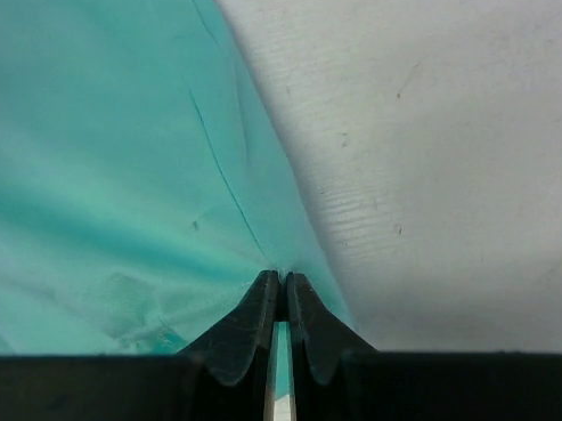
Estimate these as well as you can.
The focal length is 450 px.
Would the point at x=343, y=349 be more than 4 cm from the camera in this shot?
yep
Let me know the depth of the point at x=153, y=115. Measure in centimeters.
26.0
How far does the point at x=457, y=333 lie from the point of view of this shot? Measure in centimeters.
20.7
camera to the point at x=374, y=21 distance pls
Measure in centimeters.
23.4
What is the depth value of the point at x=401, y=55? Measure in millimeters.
229
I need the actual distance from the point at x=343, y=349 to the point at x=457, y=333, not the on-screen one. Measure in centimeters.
14.9
